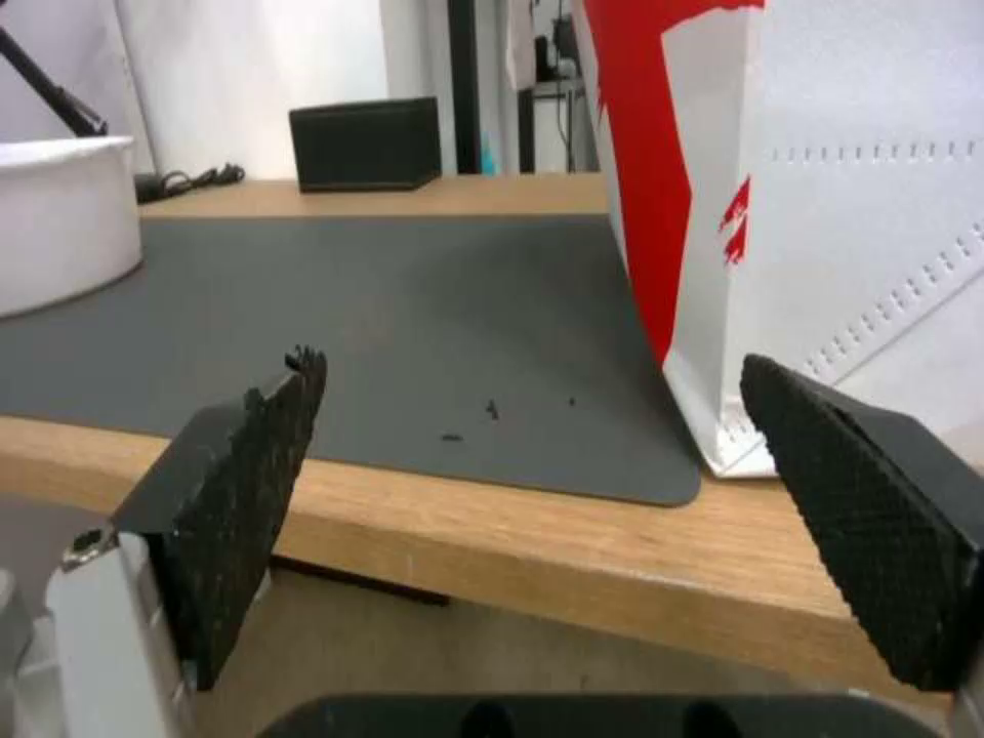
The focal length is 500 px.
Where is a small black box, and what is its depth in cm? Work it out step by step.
Position in the image: (380, 145)
Opposite edges: (294, 153), (439, 141)
Span in pixels = sqrt((439 - 294)**2 + (153 - 141)**2) = 145 px
Actual span ~ 23.0 cm
Distance = focal length * actual span / span in pixels = 500 * 23.0 / 145 = 79.3 cm
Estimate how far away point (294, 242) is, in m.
0.581
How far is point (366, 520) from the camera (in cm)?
23.3
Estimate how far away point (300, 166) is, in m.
0.792
